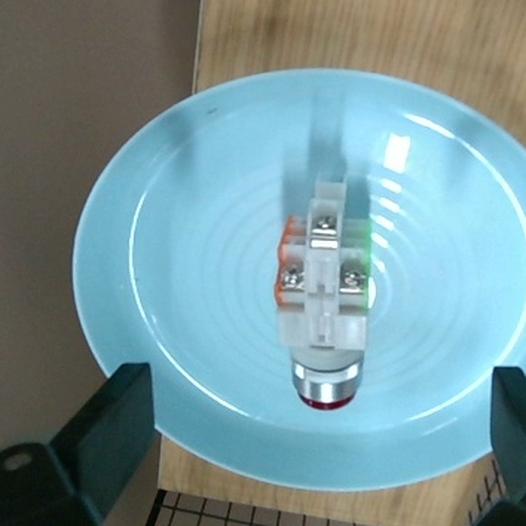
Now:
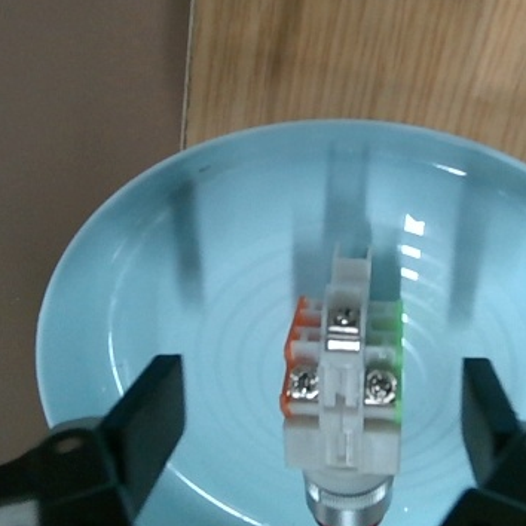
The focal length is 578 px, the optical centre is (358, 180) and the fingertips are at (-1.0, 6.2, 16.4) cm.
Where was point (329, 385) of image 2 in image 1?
[312, 275]
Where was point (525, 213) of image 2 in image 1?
[469, 149]
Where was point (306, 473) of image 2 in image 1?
[293, 354]
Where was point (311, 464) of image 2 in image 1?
[297, 342]
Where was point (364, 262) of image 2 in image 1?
[341, 185]
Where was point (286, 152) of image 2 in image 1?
[279, 97]
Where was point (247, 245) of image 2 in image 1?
[245, 175]
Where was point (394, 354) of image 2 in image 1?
[363, 254]
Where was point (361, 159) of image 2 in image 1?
[340, 104]
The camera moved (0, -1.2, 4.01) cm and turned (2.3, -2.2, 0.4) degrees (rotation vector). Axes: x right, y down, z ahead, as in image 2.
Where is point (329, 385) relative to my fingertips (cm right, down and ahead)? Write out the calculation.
In image 1: (312, 275)
Lens distortion: small
Corrected for the turn = (312, 275) rotated by (-2.3, 2.2, -0.4) degrees = (335, 299)
Shift in y = 299 - 385 = -86 px
Pixels from centre = 299 - 180 = 119 px
Depth = (focal length * move down - pixels from centre * move ahead) / shift = (578 * (-1.2) - 119 * 4.01) / (-86) = (-693.6 - 477.19) / (-86) = -1170.79 / (-86) = 13.6 cm
Right of the camera = (x - centre x) * depth / focal length = (329 - 358) * 13.6 / 578 = -0.7 cm
Down from the camera = (y - centre y) * depth / focal length = (385 - 180) * 13.6 / 578 = 4.8 cm
Offset = (right, down, depth) - fingertips = (-0.7, 4.8, 13.6) - (-1.0, 6.2, 16.4) = (0.3, -1.4, -2.8) cm
Between the fingers? maybe
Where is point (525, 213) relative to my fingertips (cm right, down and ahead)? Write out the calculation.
In image 1: (469, 149)
Lens distortion: small
Corrected for the turn = (469, 149) rotated by (-2.3, 2.2, -0.4) degrees = (492, 171)
Shift in y = 171 - 213 = -42 px
Pixels from centre = 171 - 180 = -9 px
Depth = (focal length * move down - pixels from centre * move ahead) / shift = (578 * (-1.2) - (-9) * 4.01) / (-42) = (-693.6 - (-36.09)) / (-42) = -657.51 / (-42) = 15.7 cm
Right of the camera = (x - centre x) * depth / focal length = (525 - 358) * 15.7 / 578 = 4.5 cm
Down from the camera = (y - centre y) * depth / focal length = (213 - 180) * 15.7 / 578 = 0.9 cm
Offset = (right, down, depth) - fingertips = (4.5, 0.9, 15.7) - (-1.0, 6.2, 16.4) = (5.5, -5.3, -0.7) cm
Between the fingers? no
